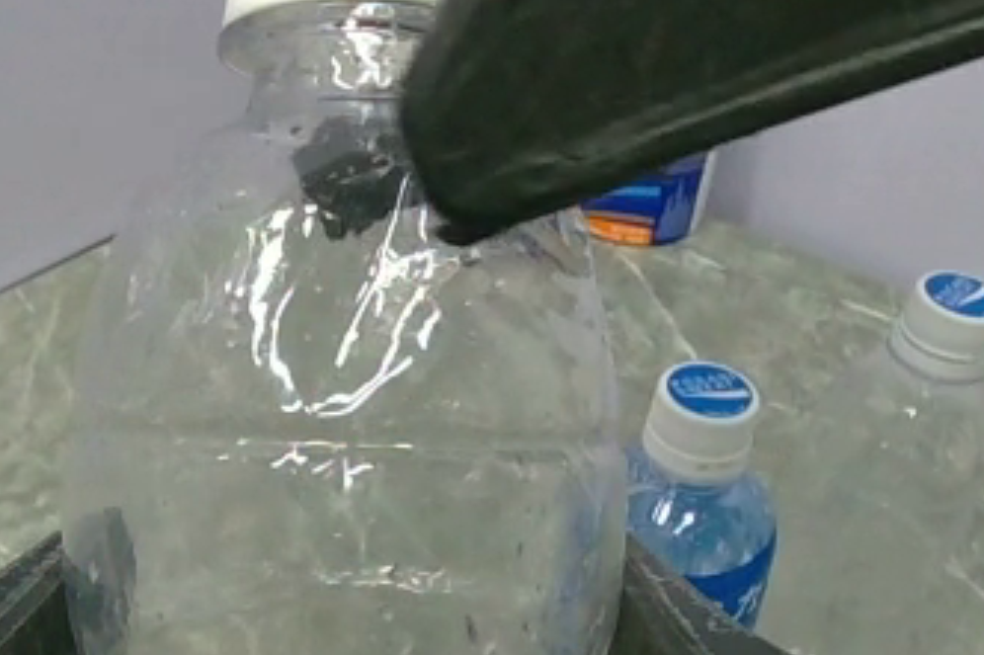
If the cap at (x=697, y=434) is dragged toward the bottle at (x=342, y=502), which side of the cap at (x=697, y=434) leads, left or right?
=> left
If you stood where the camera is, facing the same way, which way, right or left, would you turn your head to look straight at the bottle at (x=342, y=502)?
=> left
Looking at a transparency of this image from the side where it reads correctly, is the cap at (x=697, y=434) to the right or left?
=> right
